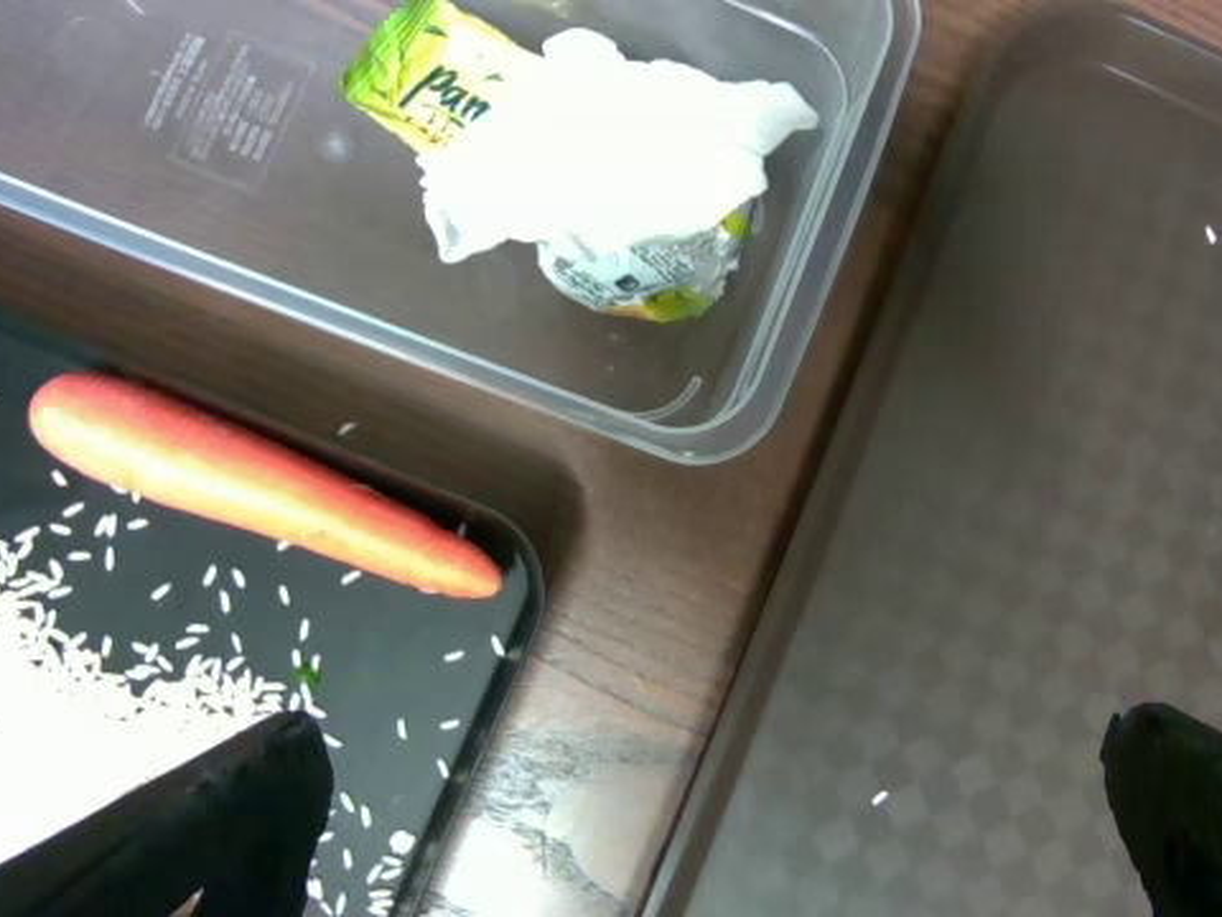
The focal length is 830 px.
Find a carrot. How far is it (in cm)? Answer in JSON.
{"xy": [146, 444], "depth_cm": 22.9}
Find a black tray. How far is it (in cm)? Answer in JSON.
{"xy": [385, 635], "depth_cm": 25.6}
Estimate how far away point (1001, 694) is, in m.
0.28
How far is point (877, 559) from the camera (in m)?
0.28
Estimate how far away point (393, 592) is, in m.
0.26
